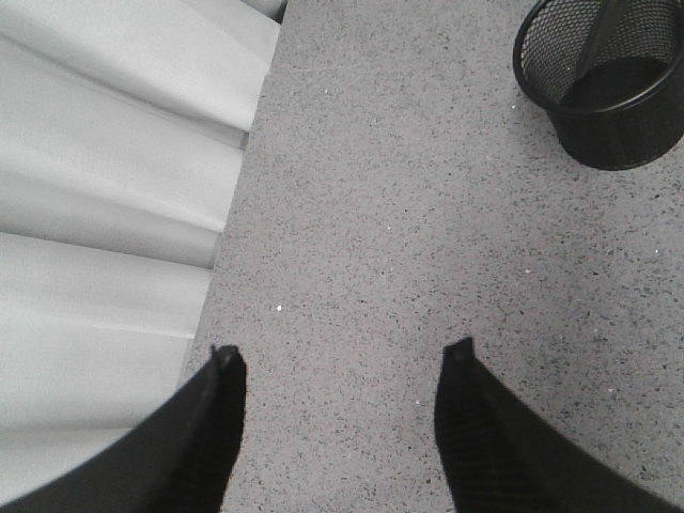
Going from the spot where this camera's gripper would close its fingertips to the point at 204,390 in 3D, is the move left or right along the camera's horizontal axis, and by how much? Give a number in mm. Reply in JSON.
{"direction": "left", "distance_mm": 23}

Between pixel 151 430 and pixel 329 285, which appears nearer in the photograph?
pixel 151 430

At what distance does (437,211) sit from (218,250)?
24.1cm

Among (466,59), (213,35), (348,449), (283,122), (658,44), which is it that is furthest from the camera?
(283,122)

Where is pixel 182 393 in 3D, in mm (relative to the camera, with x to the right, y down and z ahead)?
(-27, 27, 89)

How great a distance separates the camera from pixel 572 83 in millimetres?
353

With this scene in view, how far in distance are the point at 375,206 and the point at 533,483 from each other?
0.388m

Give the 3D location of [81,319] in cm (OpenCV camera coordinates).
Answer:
(-20.8, 6.7, 42.3)

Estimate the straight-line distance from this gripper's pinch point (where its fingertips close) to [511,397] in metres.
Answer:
0.039

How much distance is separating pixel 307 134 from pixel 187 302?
0.202m

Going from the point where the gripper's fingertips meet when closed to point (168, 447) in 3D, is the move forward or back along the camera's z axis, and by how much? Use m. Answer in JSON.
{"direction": "back", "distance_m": 0.043}

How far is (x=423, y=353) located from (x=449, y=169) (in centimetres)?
14.5

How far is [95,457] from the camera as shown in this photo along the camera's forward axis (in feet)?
0.234

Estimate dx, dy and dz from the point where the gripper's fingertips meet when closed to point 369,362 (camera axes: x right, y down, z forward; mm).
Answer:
(21, 67, 299)

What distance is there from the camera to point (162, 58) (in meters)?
0.476

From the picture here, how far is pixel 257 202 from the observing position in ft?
1.740

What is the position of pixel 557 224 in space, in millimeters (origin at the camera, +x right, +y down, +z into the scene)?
(147, -7, 364)

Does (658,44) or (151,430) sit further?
(658,44)

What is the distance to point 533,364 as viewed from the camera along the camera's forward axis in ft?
1.145

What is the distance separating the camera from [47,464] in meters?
0.424

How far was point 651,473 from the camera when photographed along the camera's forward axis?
0.300m

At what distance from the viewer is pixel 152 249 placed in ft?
1.654

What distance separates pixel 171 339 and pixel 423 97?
32.5 cm

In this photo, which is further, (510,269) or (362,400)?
(362,400)

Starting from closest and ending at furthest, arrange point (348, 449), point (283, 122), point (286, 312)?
point (348, 449), point (286, 312), point (283, 122)

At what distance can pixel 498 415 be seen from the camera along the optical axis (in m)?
0.084

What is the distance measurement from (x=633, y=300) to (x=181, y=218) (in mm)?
386
